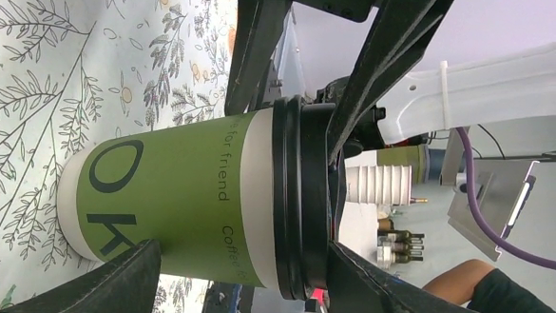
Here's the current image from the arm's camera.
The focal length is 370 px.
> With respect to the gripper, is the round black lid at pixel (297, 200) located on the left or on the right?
From what I can see, right.
